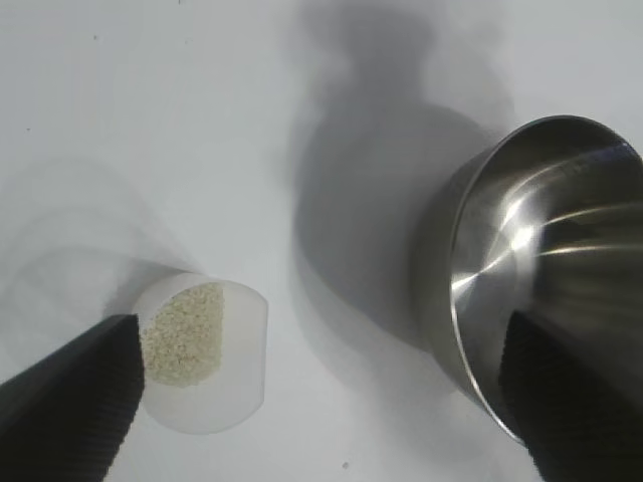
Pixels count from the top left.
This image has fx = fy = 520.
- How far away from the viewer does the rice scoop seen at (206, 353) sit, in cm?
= 30.7
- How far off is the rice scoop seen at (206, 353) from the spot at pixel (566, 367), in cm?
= 24.5
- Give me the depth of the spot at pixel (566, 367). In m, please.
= 0.096
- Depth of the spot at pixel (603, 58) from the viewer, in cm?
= 45.8
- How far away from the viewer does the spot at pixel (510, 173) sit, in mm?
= 361
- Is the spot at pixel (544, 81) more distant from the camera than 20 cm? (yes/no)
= Yes.
